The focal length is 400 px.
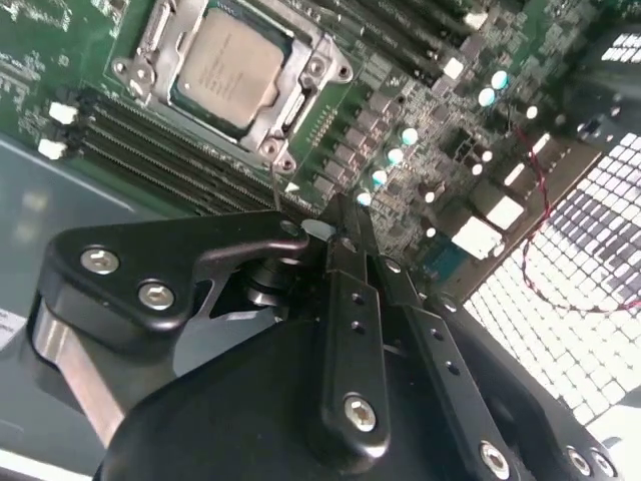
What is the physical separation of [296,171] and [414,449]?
175 millimetres

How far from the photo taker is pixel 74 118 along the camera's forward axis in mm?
195

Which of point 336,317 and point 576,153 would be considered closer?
point 336,317

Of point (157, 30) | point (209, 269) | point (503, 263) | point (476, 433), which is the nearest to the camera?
point (476, 433)

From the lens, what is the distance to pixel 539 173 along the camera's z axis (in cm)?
20.8

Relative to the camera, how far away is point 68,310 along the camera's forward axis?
6.7 centimetres

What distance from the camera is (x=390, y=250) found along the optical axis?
0.25 meters

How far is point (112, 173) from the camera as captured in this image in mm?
221

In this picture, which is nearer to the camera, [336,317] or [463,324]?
[336,317]

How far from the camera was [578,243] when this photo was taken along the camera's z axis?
0.17 m

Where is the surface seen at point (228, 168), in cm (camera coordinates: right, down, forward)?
(-5.0, -3.9, 22.1)

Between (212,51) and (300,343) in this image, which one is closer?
(300,343)

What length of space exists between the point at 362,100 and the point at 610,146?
0.12 m

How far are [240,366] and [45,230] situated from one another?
0.515 ft

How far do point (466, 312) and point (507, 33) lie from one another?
15.1cm

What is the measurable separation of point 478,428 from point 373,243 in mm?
75

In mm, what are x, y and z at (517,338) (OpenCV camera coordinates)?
(89, 45, 176)

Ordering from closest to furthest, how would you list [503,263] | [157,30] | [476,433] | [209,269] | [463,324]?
[476,433]
[209,269]
[463,324]
[157,30]
[503,263]

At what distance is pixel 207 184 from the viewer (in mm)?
224

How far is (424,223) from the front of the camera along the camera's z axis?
0.769ft

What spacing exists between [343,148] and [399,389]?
152 millimetres

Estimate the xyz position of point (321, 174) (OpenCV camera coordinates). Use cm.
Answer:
(0.1, -3.5, 22.0)

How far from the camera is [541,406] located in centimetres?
8.7
